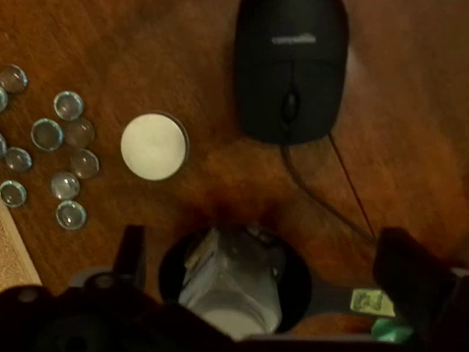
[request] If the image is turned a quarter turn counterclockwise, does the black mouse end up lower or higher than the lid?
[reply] higher
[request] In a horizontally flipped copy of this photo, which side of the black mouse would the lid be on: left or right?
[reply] right
